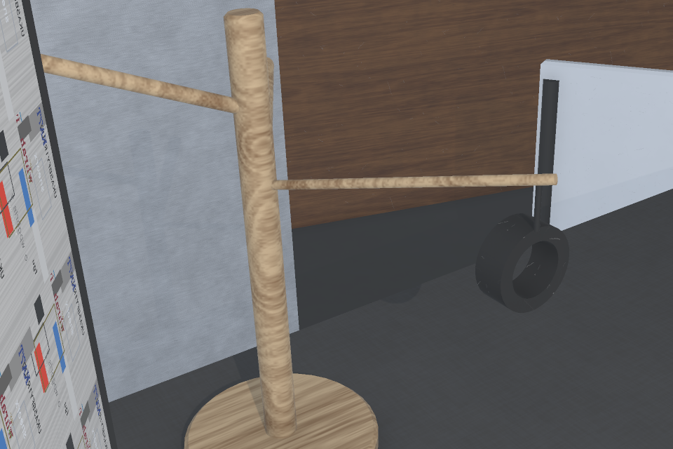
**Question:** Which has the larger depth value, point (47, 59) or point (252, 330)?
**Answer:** point (252, 330)

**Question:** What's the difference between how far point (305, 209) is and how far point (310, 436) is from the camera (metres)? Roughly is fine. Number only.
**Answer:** 2.3

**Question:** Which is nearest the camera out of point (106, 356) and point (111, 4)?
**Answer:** point (111, 4)

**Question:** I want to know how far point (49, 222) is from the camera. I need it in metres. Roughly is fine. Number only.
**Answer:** 0.3

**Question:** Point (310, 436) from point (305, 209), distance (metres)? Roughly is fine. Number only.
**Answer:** 2.3

